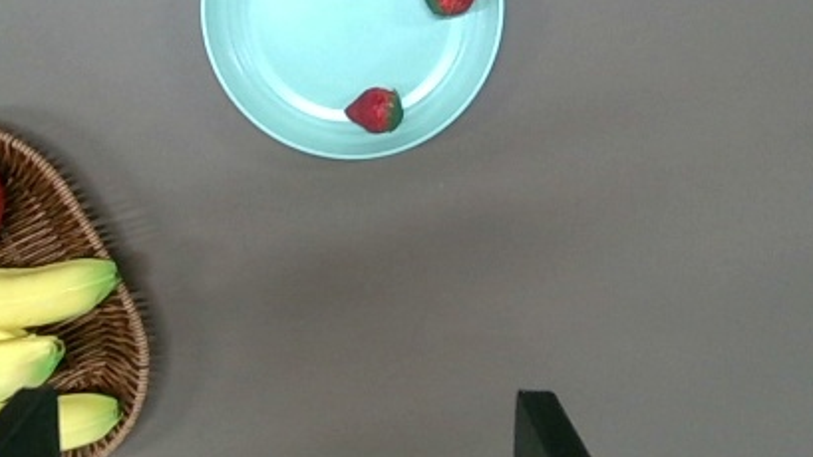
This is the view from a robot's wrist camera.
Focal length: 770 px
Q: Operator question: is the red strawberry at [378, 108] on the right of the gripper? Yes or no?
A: yes
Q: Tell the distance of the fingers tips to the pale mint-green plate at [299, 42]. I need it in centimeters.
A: 37.9cm
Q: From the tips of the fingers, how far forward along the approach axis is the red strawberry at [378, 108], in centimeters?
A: 35.3cm
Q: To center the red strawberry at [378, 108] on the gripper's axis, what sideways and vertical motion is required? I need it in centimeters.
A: right: 3.7cm / up: 3.7cm
